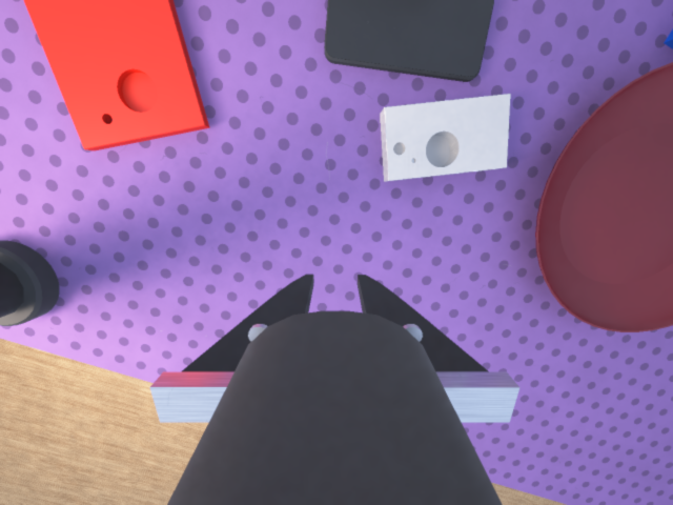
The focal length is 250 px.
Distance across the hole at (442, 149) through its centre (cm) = 3.2
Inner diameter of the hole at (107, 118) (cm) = 0.9
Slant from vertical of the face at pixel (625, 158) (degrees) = 90
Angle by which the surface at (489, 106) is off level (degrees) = 0
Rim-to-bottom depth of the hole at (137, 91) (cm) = 0.6
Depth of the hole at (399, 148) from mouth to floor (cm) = 0.6
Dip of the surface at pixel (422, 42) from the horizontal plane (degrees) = 0
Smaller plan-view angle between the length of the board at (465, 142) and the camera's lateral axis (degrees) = 6
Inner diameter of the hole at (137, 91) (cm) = 3.5
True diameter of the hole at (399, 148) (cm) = 1.1
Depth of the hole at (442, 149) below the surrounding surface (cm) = 1.8
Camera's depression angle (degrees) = 76
